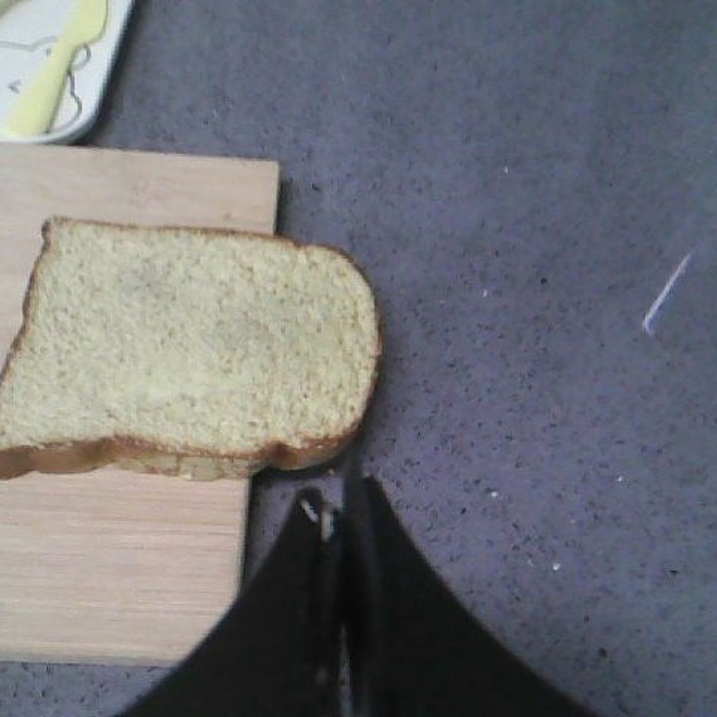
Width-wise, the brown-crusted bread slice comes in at 140mm.
